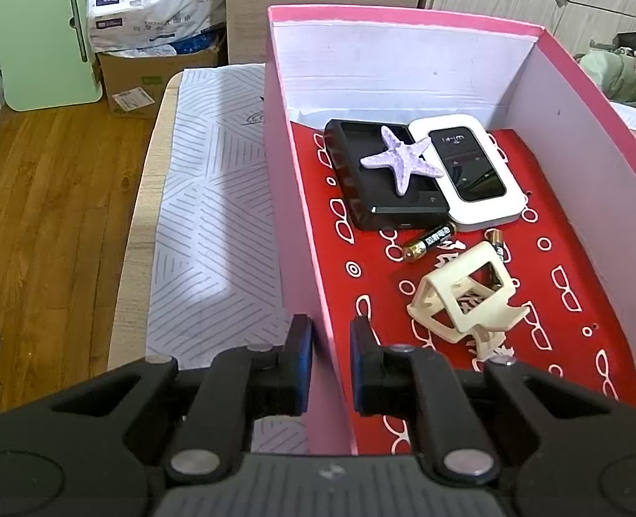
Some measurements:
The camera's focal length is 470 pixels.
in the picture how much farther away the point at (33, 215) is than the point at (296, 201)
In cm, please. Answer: 91.6cm
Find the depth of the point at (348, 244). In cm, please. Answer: 27.5cm
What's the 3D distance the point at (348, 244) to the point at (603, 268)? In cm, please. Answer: 17.3cm
